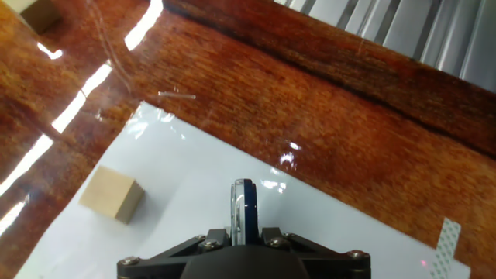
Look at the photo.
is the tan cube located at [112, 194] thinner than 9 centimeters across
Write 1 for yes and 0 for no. 1
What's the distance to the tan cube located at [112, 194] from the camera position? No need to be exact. 25 centimeters
